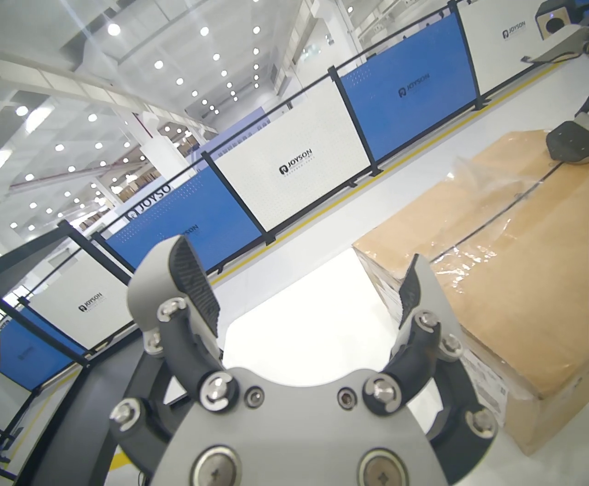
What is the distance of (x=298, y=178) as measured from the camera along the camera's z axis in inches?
97.14

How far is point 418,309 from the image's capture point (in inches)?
3.48

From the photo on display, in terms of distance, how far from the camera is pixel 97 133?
3743 mm

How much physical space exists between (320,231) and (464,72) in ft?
7.806

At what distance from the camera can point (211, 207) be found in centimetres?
242.5

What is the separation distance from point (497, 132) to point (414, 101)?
2.899 feet

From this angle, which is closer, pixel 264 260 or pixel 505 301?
pixel 505 301

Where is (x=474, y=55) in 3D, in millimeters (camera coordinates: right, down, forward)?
(1887, -2043, 2160)

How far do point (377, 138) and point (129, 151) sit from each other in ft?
14.660

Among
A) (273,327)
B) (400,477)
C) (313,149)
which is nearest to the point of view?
(400,477)

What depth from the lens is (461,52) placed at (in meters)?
2.133

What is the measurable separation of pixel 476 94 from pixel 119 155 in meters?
5.750

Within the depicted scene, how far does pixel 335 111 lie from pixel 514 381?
256.2cm

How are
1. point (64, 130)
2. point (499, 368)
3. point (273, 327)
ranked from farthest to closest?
1. point (64, 130)
2. point (273, 327)
3. point (499, 368)

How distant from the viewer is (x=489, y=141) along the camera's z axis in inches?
70.70

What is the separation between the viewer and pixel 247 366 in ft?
1.528

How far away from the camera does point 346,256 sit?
0.577 metres

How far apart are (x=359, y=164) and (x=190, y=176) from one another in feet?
6.186

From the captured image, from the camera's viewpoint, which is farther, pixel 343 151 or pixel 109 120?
pixel 109 120

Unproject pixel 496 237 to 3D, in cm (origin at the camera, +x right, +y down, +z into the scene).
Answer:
(18.5, -0.5, 19.9)

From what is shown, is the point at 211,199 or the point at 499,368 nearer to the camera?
the point at 499,368

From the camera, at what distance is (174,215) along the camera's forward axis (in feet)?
7.823

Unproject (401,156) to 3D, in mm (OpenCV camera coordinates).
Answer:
(1175, -1009, 2536)
